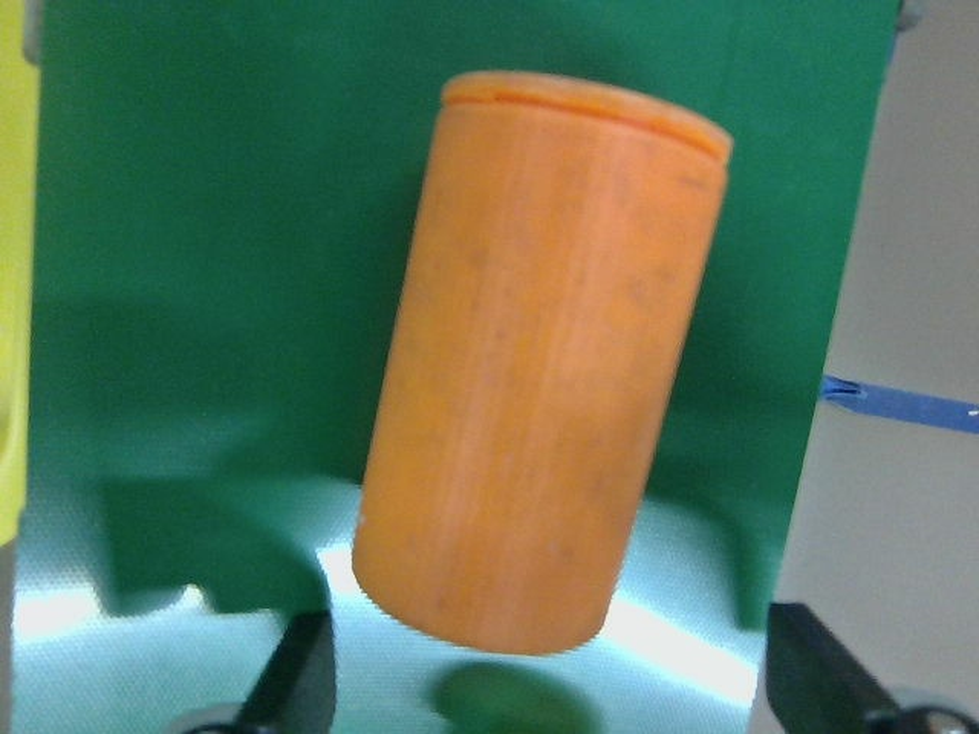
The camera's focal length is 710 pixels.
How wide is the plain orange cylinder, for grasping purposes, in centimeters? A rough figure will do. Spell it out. Five centimetres
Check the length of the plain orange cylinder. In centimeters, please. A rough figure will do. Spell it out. Nine centimetres
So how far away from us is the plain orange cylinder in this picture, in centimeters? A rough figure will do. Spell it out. Ten centimetres
